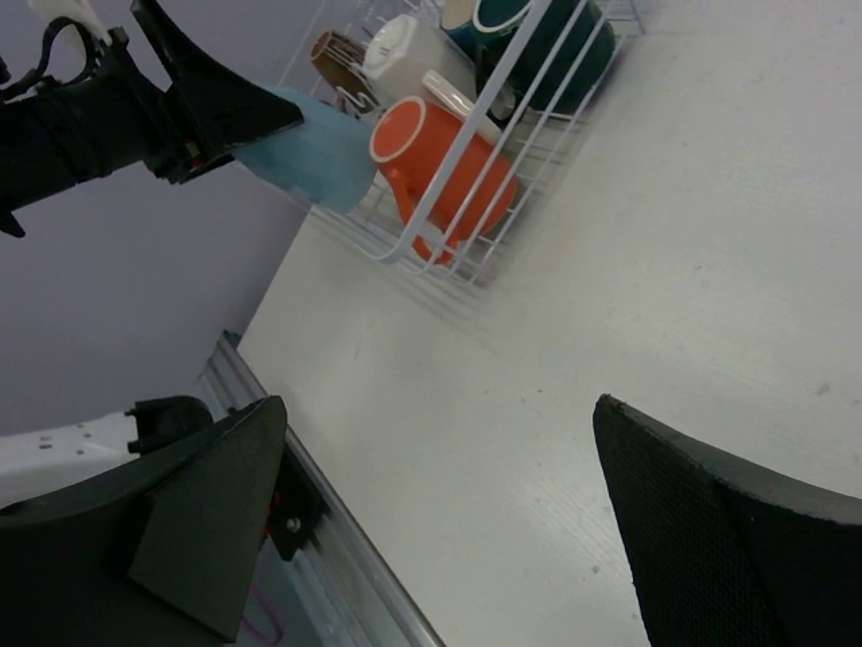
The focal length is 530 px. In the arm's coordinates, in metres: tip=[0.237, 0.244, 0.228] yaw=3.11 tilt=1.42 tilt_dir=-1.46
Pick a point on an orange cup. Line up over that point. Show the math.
Orange cup: at (414, 135)
Going straight down, the gripper lands at: (704, 498)
Gap right in the image ~ -0.100 m
Gap up in the image ~ 0.242 m
Image right, in the arm's axes = (cos(yaw), sin(yaw)) = (cos(3.11), sin(3.11)) = (-1.000, 0.032)
Image up, in the arm's axes = (-sin(yaw), cos(yaw)) = (-0.032, -1.000)
Move = gap right * image right + gap up * image up = -0.100 * (-1.000, 0.032) + 0.242 * (-0.032, -1.000) = (0.092, -0.245) m
Goal = tip + move = (0.237, 0.244) + (0.092, -0.245) = (0.329, -0.001) m
Distance to move = sqrt(0.092**2 + (-0.245)**2) = 0.262 m
Already lined up (within 0.02 m)? 0.262 >= 0.02, so no
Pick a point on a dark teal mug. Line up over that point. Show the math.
Dark teal mug: at (501, 26)
Going straight down, the gripper lands at: (704, 498)
Gap right in the image ~ -0.031 m
Gap up in the image ~ 0.316 m
Image right, in the arm's axes = (cos(yaw), sin(yaw)) = (cos(3.11), sin(3.11)) = (-1.000, 0.032)
Image up, in the arm's axes = (-sin(yaw), cos(yaw)) = (-0.032, -1.000)
Move = gap right * image right + gap up * image up = -0.031 * (-1.000, 0.032) + 0.316 * (-0.032, -1.000) = (0.021, -0.317) m
Goal = tip + move = (0.237, 0.244) + (0.021, -0.317) = (0.258, -0.073) m
Distance to move = sqrt(0.021**2 + (-0.317)**2) = 0.318 m
Already lined up (within 0.02 m)? 0.318 >= 0.02, so no
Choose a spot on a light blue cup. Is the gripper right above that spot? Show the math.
Light blue cup: at (318, 161)
Going straight down, the gripper lands at: (704, 498)
Gap right in the image ~ -0.187 m
Gap up in the image ~ 0.262 m
Image right, in the arm's axes = (cos(yaw), sin(yaw)) = (cos(3.11), sin(3.11)) = (-1.000, 0.032)
Image up, in the arm's axes = (-sin(yaw), cos(yaw)) = (-0.032, -1.000)
Move = gap right * image right + gap up * image up = -0.187 * (-1.000, 0.032) + 0.262 * (-0.032, -1.000) = (0.179, -0.268) m
Goal = tip + move = (0.237, 0.244) + (0.179, -0.268) = (0.416, -0.024) m
Distance to move = sqrt(0.179**2 + (-0.268)**2) = 0.322 m
Lined up (within 0.02 m)? 0.322 >= 0.02, so no
